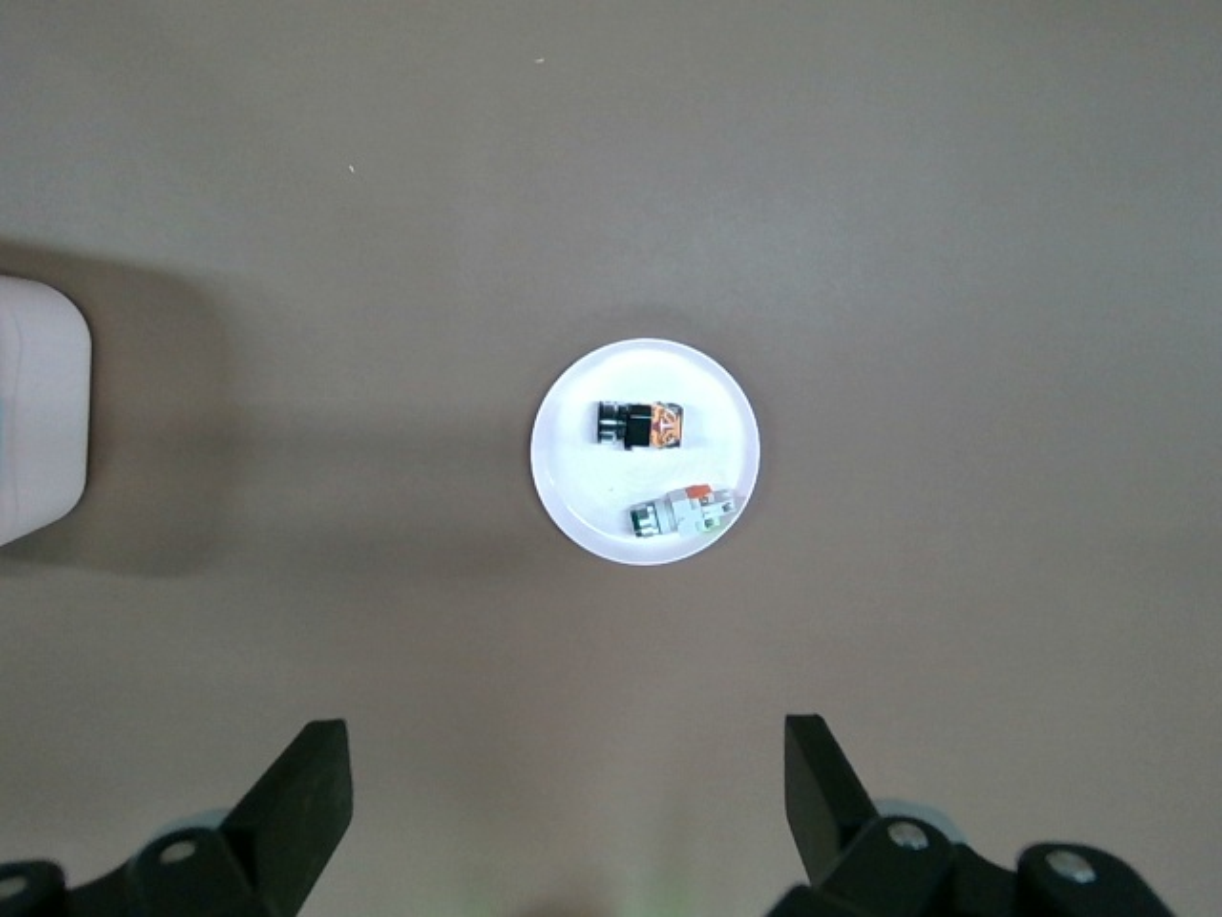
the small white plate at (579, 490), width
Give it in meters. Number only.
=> 0.186
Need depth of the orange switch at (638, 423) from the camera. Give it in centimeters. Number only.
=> 59.2
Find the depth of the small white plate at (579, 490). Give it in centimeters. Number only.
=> 61.5
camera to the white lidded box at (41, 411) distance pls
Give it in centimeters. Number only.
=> 52.5
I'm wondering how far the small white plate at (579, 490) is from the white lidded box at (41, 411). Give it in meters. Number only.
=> 0.397
